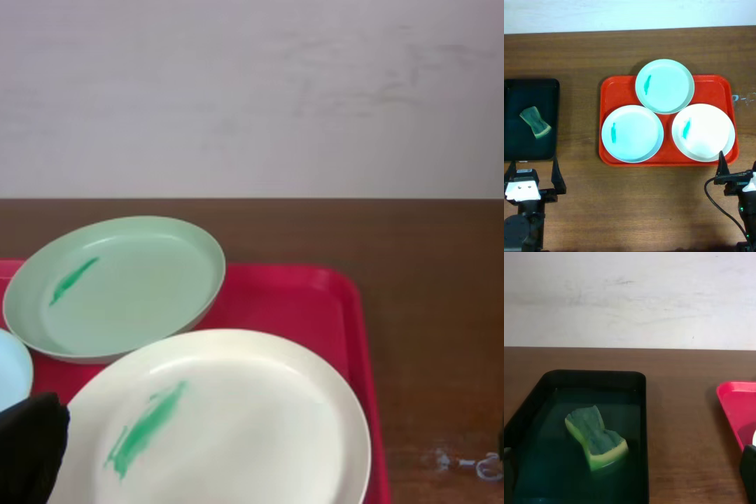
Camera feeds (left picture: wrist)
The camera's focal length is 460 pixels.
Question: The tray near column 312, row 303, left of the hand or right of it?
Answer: Right.

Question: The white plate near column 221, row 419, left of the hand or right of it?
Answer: Left.

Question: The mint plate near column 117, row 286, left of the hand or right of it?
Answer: Left.

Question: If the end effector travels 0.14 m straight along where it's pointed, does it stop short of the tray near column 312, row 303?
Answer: Yes.

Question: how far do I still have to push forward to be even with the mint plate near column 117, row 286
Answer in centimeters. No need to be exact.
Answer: ~31 cm.

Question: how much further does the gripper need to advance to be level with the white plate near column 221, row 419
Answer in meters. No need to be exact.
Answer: ~0.15 m.

